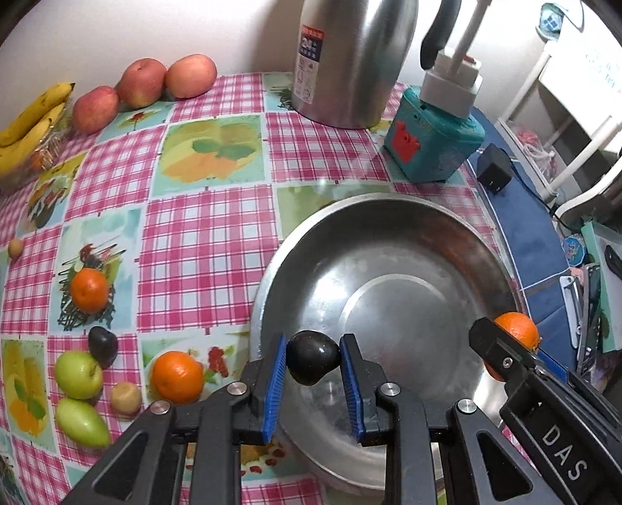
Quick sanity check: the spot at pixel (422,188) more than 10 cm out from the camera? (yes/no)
yes
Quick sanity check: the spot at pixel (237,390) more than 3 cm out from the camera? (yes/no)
yes
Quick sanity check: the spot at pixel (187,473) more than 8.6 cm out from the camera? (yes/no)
yes
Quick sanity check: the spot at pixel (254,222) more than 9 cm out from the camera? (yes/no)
yes
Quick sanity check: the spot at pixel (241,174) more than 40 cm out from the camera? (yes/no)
no
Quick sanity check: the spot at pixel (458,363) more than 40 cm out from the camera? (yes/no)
no
